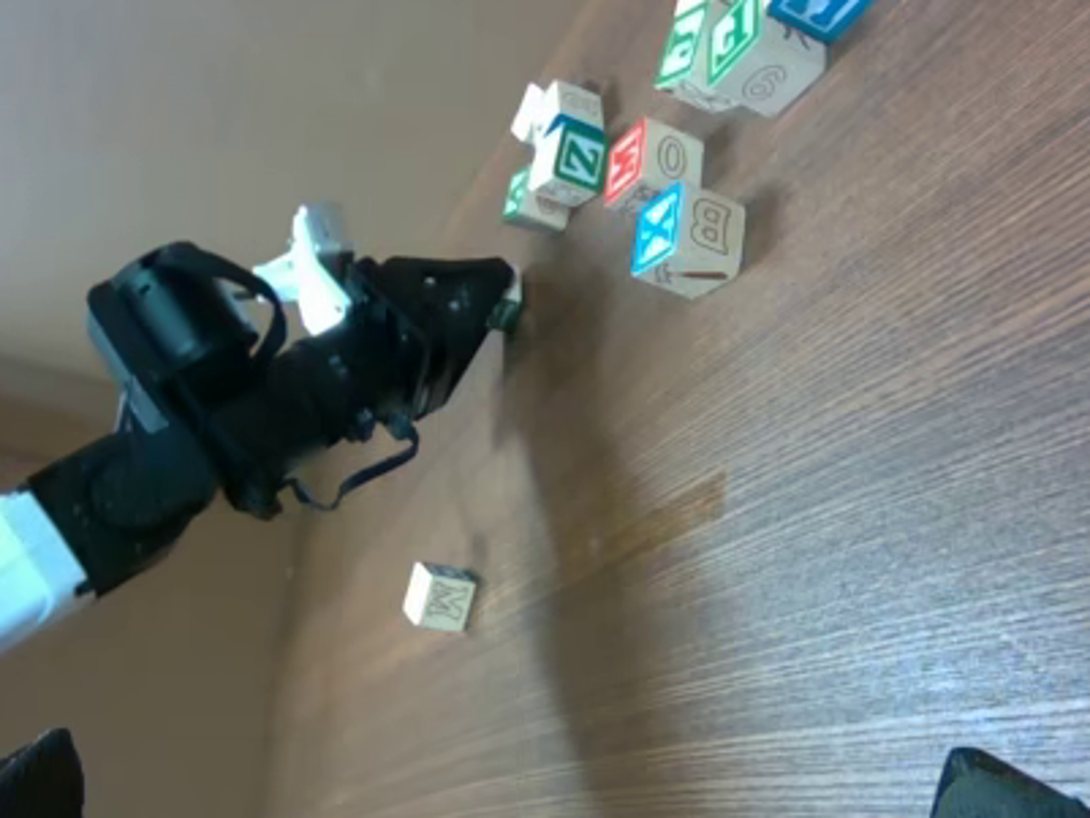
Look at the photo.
**How much is the width of the horse cube at (x=689, y=240)? Reply in plain English.**
About 42 millimeters.

**Tell me: the horse cube at (x=689, y=240) or the pale cube at (x=441, y=585), which is nearer the camera? Reply in plain English.**
Looks like the horse cube.

